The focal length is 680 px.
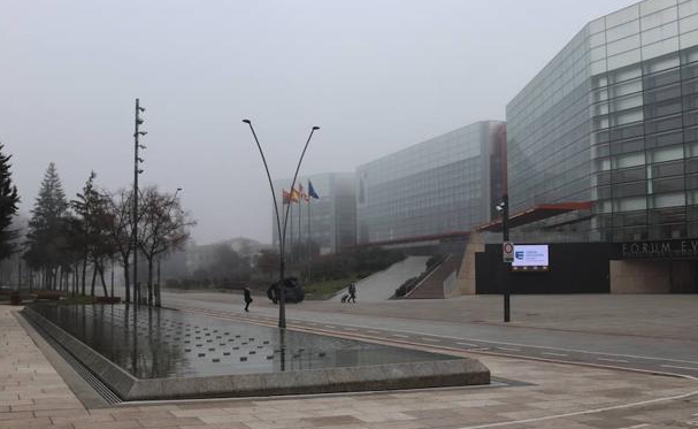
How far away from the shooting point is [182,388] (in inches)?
419

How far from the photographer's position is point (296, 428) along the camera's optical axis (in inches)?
335

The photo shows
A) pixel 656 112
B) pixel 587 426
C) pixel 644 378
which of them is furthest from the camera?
pixel 656 112

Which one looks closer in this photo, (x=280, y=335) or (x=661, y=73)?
(x=280, y=335)

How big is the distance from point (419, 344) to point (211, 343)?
7.03 meters

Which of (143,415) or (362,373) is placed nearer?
(143,415)

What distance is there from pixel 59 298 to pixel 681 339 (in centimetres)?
4998

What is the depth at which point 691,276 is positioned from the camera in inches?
2377

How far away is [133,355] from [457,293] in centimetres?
4880

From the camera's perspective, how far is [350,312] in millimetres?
42578

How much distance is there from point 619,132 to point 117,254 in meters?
52.5

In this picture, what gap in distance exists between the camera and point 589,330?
2700cm

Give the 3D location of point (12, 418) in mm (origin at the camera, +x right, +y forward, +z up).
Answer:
(-4368, 8871, -2639)

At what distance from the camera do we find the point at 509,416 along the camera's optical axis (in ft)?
31.0

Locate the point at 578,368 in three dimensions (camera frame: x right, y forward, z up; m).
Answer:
(5.15, 15.28, -3.45)

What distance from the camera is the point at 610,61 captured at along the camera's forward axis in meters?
63.4

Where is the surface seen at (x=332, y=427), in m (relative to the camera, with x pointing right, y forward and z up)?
(-0.20, 8.62, -2.68)

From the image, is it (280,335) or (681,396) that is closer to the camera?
(681,396)

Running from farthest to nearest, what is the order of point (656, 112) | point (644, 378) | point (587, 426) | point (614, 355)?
point (656, 112) → point (614, 355) → point (644, 378) → point (587, 426)

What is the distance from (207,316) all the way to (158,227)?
17606 mm

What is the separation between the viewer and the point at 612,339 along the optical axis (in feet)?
76.1

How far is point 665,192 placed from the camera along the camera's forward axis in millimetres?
58531

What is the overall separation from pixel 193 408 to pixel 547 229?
68.6 m
